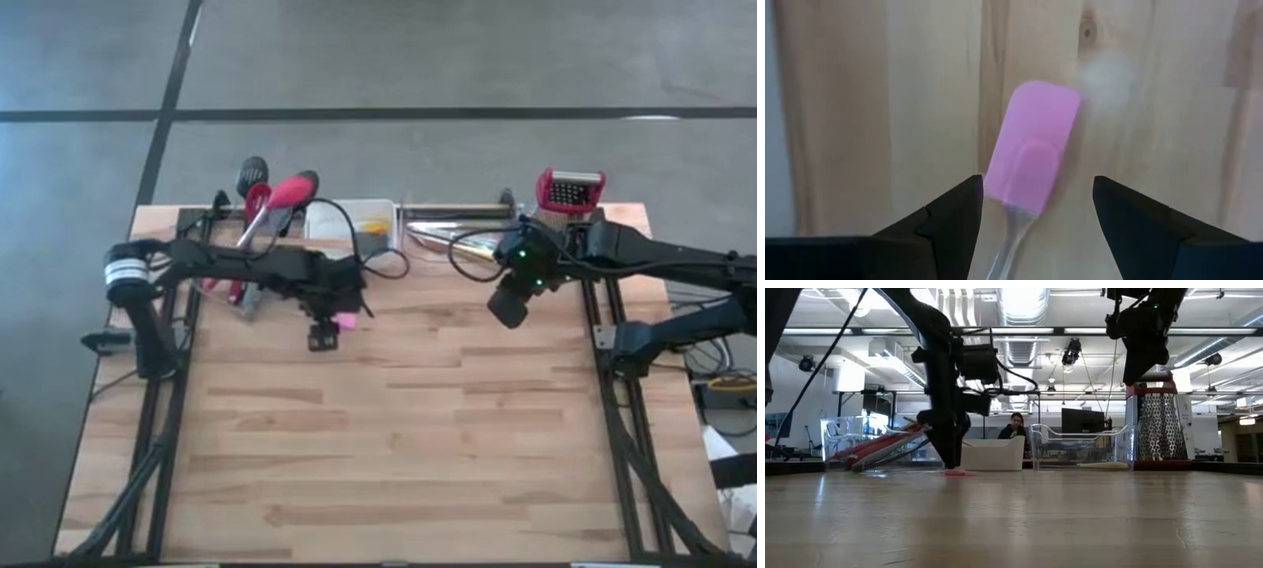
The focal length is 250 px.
How far does the pink spatula at pixel (x=1032, y=144) lie from the point of view of this shot (inches)? The estimated depth of the pink spatula at pixel (x=1032, y=144) from the camera is 4.8in.
The surface at (x=1047, y=139) vs the surface at (x=940, y=200): is the first one nearer the camera? (yes/no) no
how far away is the surface at (x=1047, y=139) from the pink spatula at pixel (x=1032, y=144)
Use inches. The vector from the pink spatula at pixel (x=1032, y=144) to the surface at (x=1047, y=139) has a length of 0.3in.
Has the surface at (x=1066, y=184) got more than 10in of space between it and the camera? (yes/no) no
